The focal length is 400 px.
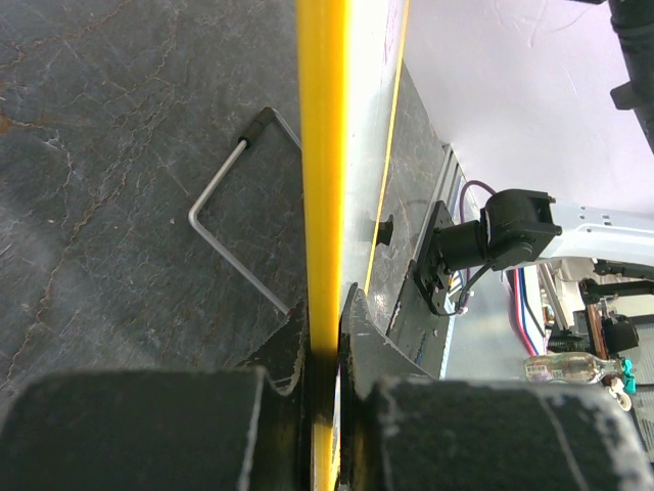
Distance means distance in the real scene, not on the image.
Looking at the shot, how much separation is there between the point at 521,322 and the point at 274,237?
75.0 centimetres

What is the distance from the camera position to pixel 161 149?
23.9cm

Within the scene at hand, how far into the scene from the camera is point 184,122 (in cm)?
25.8

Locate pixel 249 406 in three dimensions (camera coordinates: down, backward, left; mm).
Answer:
(14, -36, 7)

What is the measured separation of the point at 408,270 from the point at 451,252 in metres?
0.086

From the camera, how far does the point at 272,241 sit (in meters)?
0.300

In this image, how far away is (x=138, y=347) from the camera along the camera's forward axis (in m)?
0.199

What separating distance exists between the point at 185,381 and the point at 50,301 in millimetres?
175

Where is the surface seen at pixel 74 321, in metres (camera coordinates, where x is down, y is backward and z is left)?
(0.034, -0.179, 0.117)

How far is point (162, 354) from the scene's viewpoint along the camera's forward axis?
20.9 cm

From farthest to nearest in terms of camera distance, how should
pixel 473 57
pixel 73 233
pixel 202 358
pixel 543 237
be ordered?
pixel 473 57 → pixel 543 237 → pixel 202 358 → pixel 73 233

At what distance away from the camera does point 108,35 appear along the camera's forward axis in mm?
228

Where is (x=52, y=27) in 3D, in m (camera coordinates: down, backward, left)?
(-0.112, -0.203, 0.144)

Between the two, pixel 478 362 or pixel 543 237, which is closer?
pixel 543 237

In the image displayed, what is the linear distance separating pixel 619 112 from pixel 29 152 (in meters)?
0.806

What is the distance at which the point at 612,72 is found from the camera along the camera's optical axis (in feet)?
2.090

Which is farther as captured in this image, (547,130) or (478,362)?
(547,130)

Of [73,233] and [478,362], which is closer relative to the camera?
[73,233]

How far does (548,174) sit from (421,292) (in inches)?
17.67

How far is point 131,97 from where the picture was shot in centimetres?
23.0

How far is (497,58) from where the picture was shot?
672mm

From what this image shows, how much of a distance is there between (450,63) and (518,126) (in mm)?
170

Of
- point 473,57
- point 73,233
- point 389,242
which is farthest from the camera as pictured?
point 473,57
